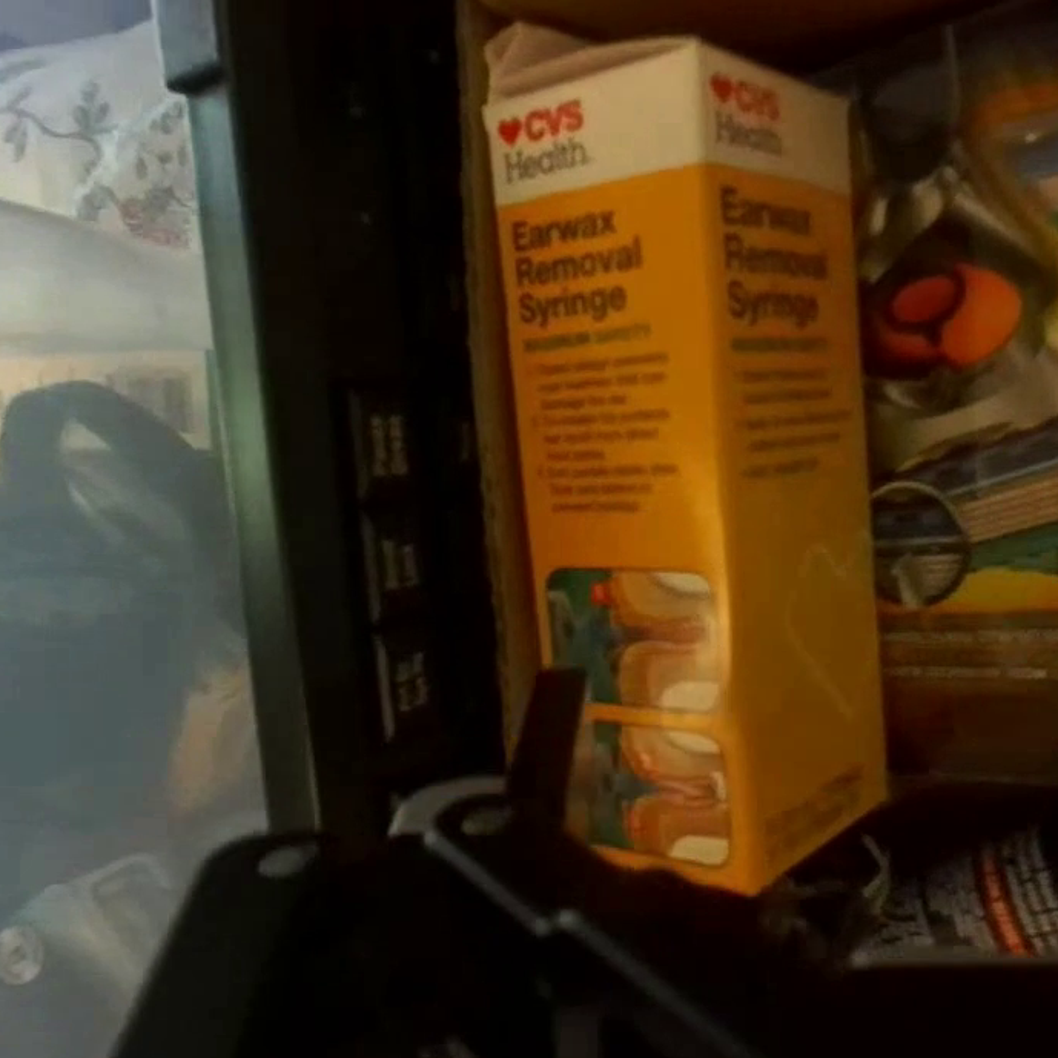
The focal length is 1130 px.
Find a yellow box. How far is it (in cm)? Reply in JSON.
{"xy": [665, 151], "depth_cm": 16.6}
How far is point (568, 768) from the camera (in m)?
0.129
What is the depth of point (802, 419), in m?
0.182
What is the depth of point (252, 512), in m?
0.175
